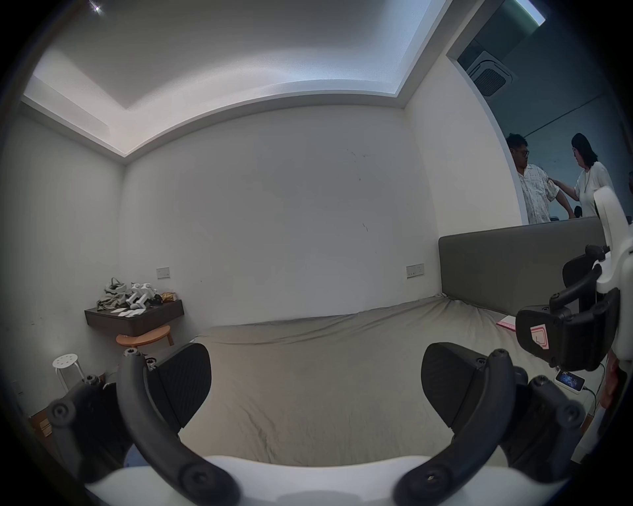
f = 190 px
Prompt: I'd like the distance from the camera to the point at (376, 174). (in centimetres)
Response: 141.0 cm

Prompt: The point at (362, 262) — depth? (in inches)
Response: 55.1 in

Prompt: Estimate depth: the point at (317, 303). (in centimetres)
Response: 138.6 cm

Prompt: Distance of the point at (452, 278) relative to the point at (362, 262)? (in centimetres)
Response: 75.3 cm

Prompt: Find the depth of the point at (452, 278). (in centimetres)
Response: 122.4 cm

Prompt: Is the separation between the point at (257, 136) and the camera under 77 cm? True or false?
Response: false

